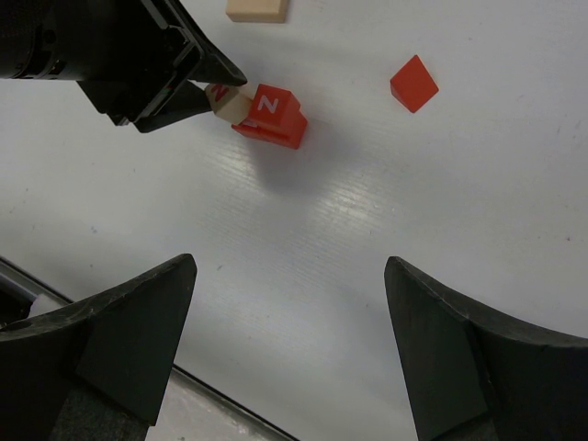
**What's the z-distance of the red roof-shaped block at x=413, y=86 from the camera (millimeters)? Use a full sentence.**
In this image, the depth of the red roof-shaped block at x=413, y=86 is roughly 300 mm.

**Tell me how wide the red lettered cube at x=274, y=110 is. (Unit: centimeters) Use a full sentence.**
The red lettered cube at x=274, y=110 is roughly 3.8 cm across.

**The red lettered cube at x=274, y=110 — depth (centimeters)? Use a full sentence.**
The depth of the red lettered cube at x=274, y=110 is 28.3 cm.

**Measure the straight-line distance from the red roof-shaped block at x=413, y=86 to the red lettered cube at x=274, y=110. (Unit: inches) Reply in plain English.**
Straight-line distance, the red roof-shaped block at x=413, y=86 to the red lettered cube at x=274, y=110: 4.7 in.

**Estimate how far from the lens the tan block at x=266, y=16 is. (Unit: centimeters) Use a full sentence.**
The range from the camera to the tan block at x=266, y=16 is 34.6 cm.

